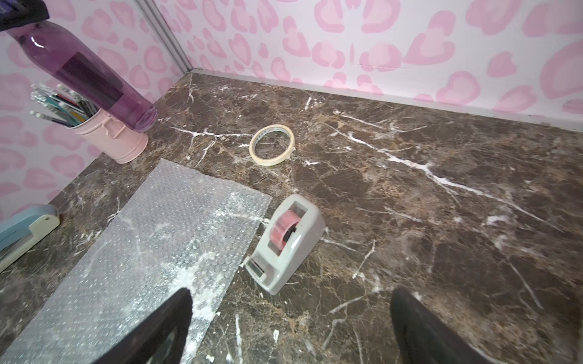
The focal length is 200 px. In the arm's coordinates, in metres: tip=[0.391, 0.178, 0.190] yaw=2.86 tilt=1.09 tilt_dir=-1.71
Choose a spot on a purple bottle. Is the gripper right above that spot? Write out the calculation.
Purple bottle: at (53, 48)
Going straight down, the gripper lands at: (329, 320)
Offset right in the picture: about -0.255 m
Offset up in the picture: about 0.228 m
Picture right, in the arm's axes = (cos(yaw), sin(yaw)) = (cos(2.86), sin(2.86)) = (-0.961, 0.278)
Picture up, in the arm's axes = (-sin(yaw), cos(yaw)) = (-0.278, -0.961)
Move = offset right * picture right + offset up * picture up = -0.255 * (-0.961, 0.278) + 0.228 * (-0.278, -0.961) = (0.182, -0.290) m
Target = tip + move = (0.391, 0.178) + (0.182, -0.290) = (0.573, -0.112) m
Distance to move = sqrt(0.182^2 + (-0.290)^2) = 0.342 m
Lined up (within 0.02 m)? 0.342 >= 0.02, so no
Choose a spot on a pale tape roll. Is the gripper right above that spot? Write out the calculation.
Pale tape roll: at (274, 128)
Going straight down, the gripper lands at: (329, 320)
Offset right in the picture: about -0.078 m
Offset up in the picture: about 0.314 m
Picture right, in the arm's axes = (cos(yaw), sin(yaw)) = (cos(2.86), sin(2.86)) = (-0.961, 0.278)
Picture up, in the arm's axes = (-sin(yaw), cos(yaw)) = (-0.278, -0.961)
Move = offset right * picture right + offset up * picture up = -0.078 * (-0.961, 0.278) + 0.314 * (-0.278, -0.961) = (-0.012, -0.323) m
Target = tip + move = (0.391, 0.178) + (-0.012, -0.323) = (0.379, -0.145) m
Distance to move = sqrt((-0.012)^2 + (-0.323)^2) = 0.323 m
Lined up (within 0.02 m)? 0.323 >= 0.02, so no
